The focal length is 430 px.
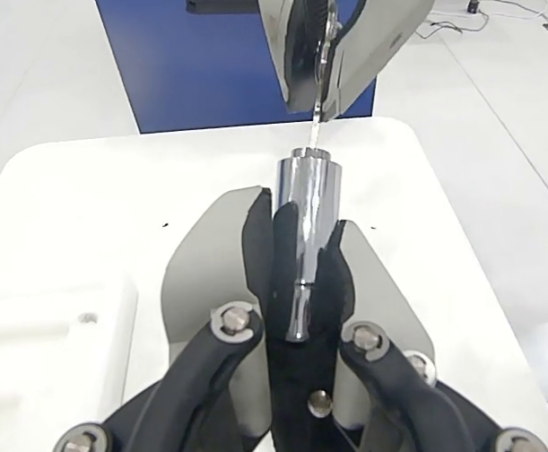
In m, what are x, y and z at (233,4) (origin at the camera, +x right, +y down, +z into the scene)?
(-0.054, -0.296, 0.575)

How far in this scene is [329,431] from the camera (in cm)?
10.8

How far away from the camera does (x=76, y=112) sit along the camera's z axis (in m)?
1.78

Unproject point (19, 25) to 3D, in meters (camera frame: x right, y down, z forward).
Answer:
(-1.384, -1.089, 2.365)

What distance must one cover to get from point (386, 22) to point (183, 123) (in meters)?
0.66

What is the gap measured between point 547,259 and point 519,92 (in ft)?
3.05

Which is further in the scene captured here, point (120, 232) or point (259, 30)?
point (259, 30)

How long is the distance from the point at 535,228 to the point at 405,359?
1.42 metres

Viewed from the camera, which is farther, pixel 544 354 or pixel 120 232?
pixel 544 354

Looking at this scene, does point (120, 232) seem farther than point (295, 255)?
Yes

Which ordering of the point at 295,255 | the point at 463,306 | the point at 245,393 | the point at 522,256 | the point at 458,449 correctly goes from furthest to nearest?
the point at 522,256, the point at 463,306, the point at 295,255, the point at 245,393, the point at 458,449

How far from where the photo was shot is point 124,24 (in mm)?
627

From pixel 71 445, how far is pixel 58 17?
286.4cm

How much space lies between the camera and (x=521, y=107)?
5.570 ft

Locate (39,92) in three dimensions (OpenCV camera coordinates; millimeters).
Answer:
(-1016, -577, 1897)

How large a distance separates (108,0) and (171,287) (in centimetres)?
64.2

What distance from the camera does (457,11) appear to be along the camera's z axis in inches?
91.57

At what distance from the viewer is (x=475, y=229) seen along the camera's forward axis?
4.197ft

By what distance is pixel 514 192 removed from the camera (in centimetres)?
137.5

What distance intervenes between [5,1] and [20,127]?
1.45m

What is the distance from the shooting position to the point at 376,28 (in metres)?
0.12

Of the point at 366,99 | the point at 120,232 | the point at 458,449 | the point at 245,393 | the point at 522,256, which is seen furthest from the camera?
the point at 522,256

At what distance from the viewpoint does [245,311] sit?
9.1 centimetres
